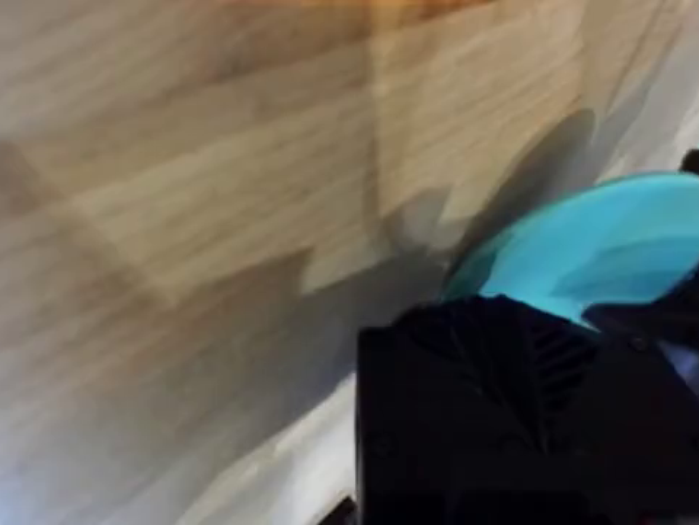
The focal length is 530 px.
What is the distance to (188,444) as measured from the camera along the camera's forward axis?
0.392ft

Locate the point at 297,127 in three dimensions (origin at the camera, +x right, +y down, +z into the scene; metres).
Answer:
(-0.008, -0.021, 0.082)

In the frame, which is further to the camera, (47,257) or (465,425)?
(465,425)

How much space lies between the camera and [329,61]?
7.9cm

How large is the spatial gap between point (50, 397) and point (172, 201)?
0.035m

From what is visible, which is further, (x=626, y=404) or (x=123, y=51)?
(x=626, y=404)

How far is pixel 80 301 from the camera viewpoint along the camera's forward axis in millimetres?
71

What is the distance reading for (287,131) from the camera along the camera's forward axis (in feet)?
0.267

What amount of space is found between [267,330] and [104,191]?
5.8 centimetres

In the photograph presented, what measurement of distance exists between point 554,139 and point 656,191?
1.89 inches

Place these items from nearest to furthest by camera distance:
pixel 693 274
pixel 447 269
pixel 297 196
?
pixel 297 196 < pixel 447 269 < pixel 693 274

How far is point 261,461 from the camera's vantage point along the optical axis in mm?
164

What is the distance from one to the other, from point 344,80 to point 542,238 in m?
0.128

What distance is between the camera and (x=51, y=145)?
0.055m

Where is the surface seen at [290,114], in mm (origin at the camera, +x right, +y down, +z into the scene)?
(-9, -22, 79)

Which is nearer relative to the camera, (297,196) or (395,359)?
(297,196)

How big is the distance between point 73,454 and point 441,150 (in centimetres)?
9.8

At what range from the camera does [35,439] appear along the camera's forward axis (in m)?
0.080

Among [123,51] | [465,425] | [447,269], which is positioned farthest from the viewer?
[447,269]

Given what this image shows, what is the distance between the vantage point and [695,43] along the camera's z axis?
0.274 metres

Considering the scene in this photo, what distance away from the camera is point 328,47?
7.7 centimetres

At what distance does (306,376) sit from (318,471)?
9.7 cm

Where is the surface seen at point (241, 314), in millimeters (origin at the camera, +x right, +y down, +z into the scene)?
(-21, 10, 103)
